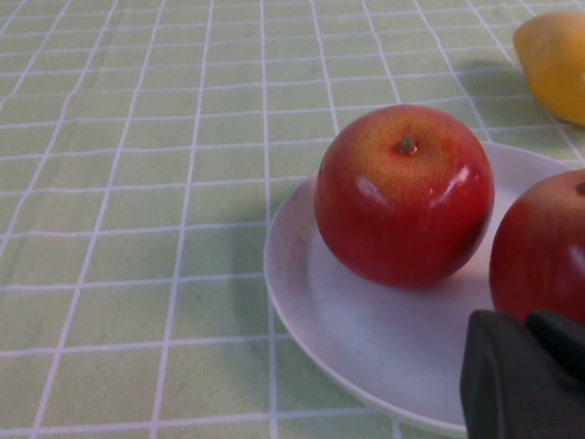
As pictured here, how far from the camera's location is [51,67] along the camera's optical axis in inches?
19.10

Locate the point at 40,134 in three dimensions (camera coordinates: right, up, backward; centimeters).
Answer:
(-17.5, 5.9, -40.8)

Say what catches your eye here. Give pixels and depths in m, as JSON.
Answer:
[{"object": "banana", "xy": [566, 64], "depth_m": 0.352}, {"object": "white plate", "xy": [323, 311], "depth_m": 0.272}]

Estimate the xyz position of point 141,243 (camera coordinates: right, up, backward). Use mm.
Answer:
(-83, -13, -319)

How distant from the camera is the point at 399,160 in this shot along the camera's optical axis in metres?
0.238

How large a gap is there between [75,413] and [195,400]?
5.0 cm

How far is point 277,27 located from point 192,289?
0.318m

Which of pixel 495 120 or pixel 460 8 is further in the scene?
pixel 460 8

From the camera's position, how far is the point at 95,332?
27.4 centimetres

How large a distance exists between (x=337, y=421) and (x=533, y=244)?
0.336 feet

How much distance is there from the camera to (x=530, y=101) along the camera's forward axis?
0.411 meters

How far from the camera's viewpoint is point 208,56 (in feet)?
1.610

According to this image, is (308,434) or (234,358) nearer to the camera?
(308,434)

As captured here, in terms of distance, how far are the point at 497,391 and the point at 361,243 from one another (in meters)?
0.160

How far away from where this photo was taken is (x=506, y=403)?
0.252 ft

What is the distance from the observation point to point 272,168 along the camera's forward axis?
36.6 cm

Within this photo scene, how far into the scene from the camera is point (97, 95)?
0.446 m

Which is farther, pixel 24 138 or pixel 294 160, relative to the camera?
pixel 24 138
